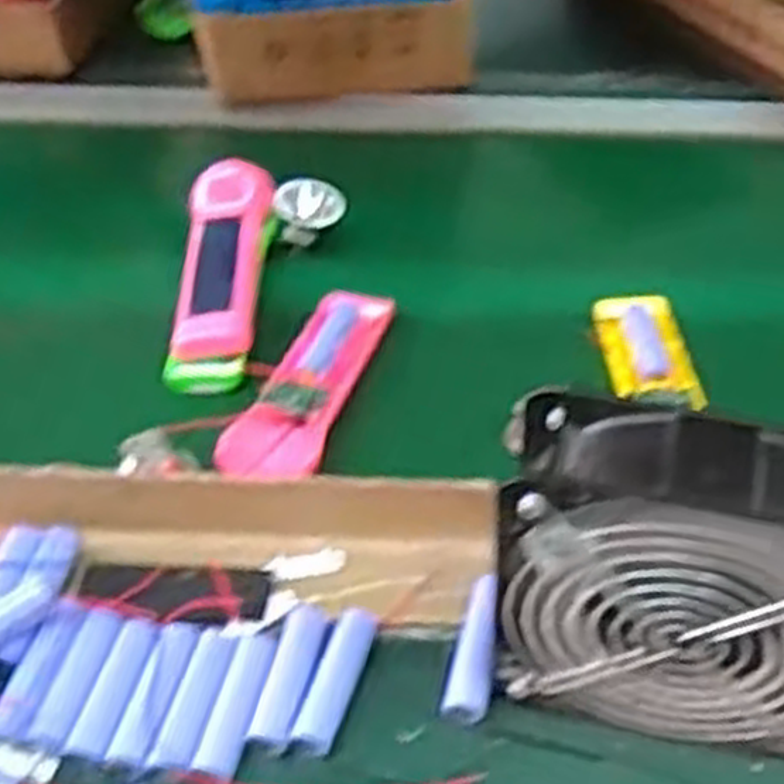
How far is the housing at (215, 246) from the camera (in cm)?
68.8
